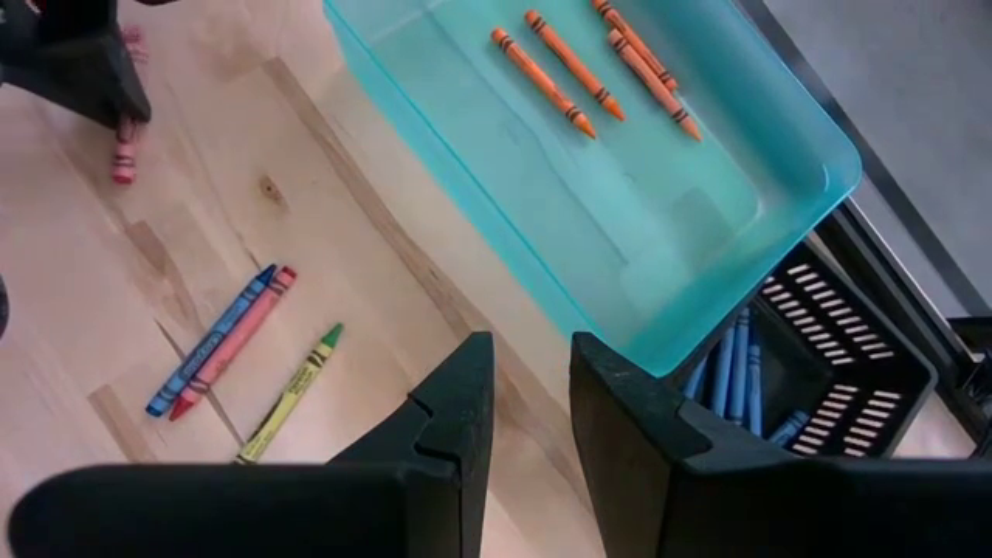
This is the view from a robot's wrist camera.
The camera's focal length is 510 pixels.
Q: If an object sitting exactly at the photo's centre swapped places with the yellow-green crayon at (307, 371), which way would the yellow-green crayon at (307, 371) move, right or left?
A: right
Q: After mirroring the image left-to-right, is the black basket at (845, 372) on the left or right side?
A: left
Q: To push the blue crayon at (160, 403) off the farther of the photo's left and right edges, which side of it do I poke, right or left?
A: left
